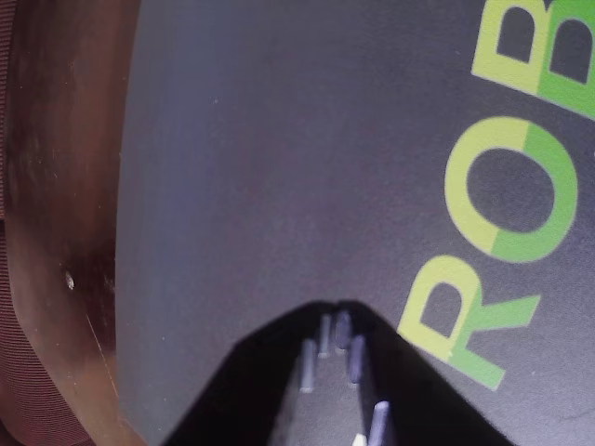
The z-distance from the camera to pixel 465,104 is 97 millimeters.
Pixel 438,23 appears at a camera distance of 95 millimeters.
The distance of pixel 447,65 from pixel 484,102 is about 16 millimeters.
The vector from pixel 409,72 to pixel 465,104 has a length of 20 millimeters.
Judging by eye, pixel 403,124 is 110 millimeters from the camera.
Straight-line distance, pixel 438,23 to pixel 482,177: 48 millimeters.
Measured from the camera, pixel 484,102 is 94 millimeters away.
Pixel 447,65 sits 96 millimeters from the camera.
